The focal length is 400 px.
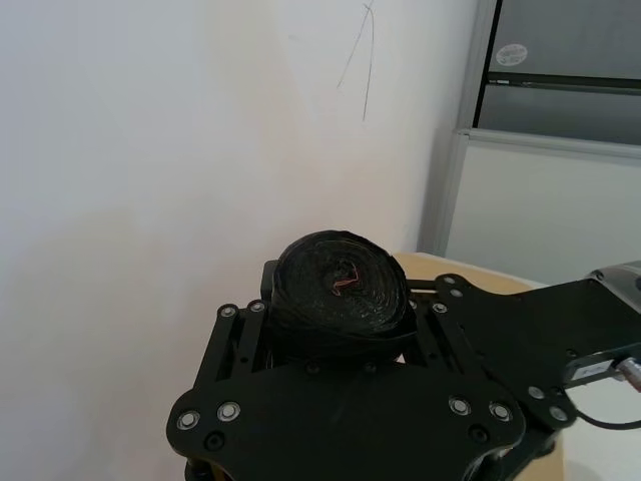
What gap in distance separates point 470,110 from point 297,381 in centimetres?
118.9

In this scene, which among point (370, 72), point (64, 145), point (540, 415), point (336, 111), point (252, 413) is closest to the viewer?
point (252, 413)

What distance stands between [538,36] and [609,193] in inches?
21.49

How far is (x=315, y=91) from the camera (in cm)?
34.5

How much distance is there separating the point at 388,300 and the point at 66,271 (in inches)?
5.42

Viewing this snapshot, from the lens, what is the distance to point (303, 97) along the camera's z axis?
0.330 m

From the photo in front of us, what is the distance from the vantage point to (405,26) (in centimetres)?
54.2

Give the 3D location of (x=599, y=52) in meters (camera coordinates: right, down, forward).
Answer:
(0.737, -0.499, 1.027)

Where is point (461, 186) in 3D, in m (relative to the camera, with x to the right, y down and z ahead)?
(0.308, -0.120, 0.857)

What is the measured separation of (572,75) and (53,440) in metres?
1.312

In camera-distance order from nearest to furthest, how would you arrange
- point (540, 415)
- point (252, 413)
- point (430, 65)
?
point (252, 413) < point (540, 415) < point (430, 65)

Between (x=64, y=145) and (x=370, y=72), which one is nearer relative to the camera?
(x=64, y=145)

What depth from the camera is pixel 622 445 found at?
0.527m

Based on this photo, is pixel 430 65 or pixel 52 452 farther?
pixel 430 65

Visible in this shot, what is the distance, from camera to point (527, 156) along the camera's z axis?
803 mm

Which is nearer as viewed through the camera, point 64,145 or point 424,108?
point 64,145

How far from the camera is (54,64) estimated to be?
0.150m

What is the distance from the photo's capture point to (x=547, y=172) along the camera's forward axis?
2.616 ft

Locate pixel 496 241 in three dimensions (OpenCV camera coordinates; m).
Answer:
(0.388, -0.002, 0.862)

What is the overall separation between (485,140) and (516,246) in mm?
237

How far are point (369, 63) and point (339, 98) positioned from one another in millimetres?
89

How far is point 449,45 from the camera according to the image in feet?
2.777

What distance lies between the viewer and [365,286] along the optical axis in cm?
14.7
